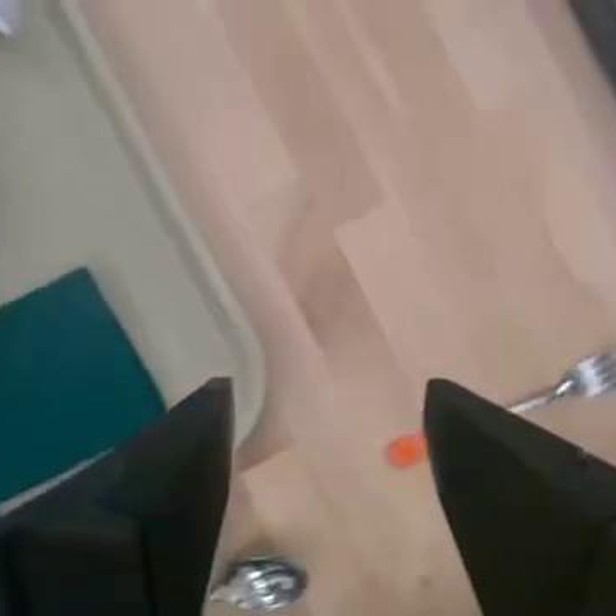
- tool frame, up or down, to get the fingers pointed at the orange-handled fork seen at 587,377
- down
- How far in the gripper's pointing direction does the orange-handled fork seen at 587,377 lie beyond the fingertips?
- approximately 26.9 centimeters
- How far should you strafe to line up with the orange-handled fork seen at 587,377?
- right 21.9 centimeters
